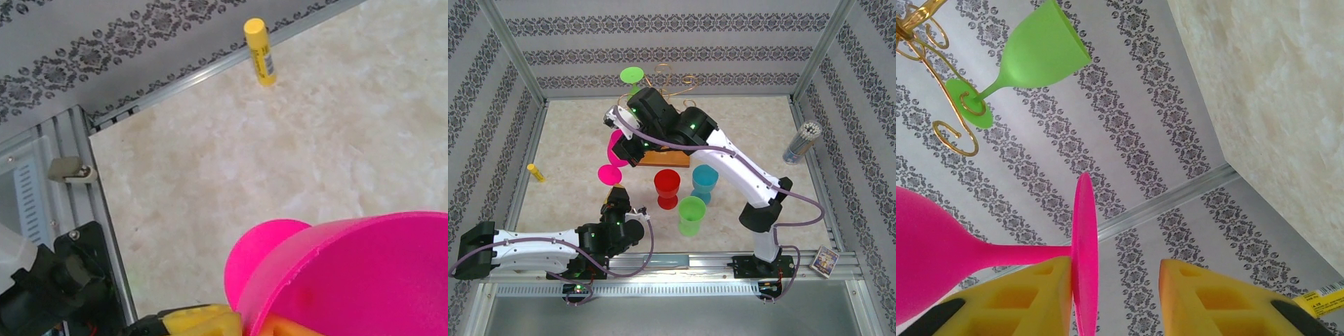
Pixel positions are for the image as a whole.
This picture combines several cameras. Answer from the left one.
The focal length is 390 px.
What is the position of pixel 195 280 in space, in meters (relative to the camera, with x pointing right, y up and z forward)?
(-0.034, -0.137, 0.463)

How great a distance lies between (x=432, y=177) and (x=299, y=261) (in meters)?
0.431

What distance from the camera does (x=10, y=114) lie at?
614mm

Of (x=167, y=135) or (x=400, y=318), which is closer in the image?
(x=400, y=318)

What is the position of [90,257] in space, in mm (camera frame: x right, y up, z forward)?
(-171, -115, 492)

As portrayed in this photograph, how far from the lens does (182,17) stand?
0.589 meters

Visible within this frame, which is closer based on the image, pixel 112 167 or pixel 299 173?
pixel 299 173

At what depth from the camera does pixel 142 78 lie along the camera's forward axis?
0.654m

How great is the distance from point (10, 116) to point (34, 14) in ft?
0.610

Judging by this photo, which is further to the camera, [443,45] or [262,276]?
[443,45]

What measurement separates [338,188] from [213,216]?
0.161 metres

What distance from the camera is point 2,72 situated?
1.820ft

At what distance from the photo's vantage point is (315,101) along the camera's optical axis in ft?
1.748

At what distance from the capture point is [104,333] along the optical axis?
452mm

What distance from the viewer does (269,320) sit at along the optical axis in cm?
8.3

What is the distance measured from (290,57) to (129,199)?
12.32 inches

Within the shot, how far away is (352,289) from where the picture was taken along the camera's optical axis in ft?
0.432

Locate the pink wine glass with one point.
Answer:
(415, 301)
